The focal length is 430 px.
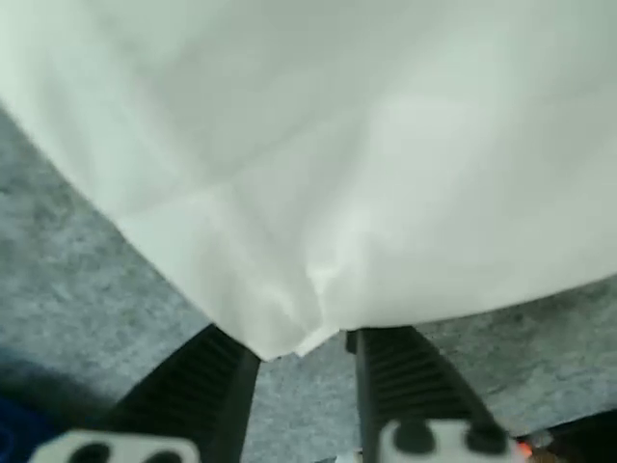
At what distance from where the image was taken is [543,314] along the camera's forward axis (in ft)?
0.51

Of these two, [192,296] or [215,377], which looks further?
[192,296]

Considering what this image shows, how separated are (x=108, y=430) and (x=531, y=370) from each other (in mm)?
164

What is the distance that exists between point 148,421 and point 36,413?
60 mm

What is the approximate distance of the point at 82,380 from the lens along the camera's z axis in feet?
0.45

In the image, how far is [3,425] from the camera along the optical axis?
125 millimetres

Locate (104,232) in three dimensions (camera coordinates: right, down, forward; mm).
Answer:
(-46, 0, 100)

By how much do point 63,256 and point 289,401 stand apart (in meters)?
0.10

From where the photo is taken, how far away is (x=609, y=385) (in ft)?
0.70

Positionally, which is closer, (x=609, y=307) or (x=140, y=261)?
(x=140, y=261)

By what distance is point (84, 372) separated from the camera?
136 mm

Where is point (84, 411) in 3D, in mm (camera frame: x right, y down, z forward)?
(-77, 61, 151)

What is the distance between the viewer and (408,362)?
135mm

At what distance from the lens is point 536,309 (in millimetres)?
153

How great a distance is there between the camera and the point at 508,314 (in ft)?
0.50

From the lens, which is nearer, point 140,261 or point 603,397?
point 140,261

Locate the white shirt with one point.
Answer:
(367, 173)

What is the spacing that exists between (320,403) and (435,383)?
61 mm
